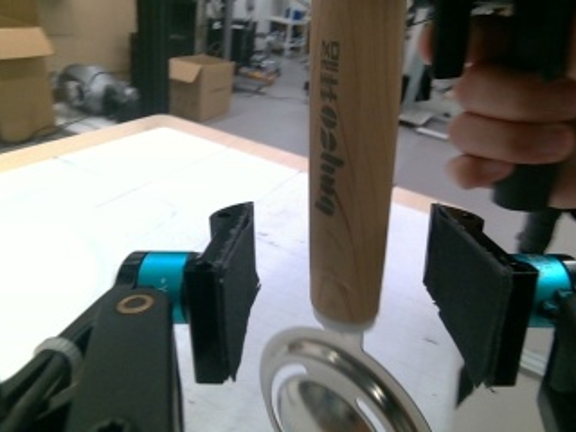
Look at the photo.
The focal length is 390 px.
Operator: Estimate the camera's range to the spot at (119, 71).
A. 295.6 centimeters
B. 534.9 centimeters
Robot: A. 295.6 centimeters
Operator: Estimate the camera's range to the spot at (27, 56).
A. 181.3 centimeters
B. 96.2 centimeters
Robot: A. 181.3 centimeters
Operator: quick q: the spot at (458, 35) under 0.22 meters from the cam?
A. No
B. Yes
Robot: B. Yes
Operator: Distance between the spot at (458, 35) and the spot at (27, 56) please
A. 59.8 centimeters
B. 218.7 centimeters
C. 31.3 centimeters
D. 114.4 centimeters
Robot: B. 218.7 centimeters
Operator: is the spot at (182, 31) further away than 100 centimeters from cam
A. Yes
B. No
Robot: A. Yes
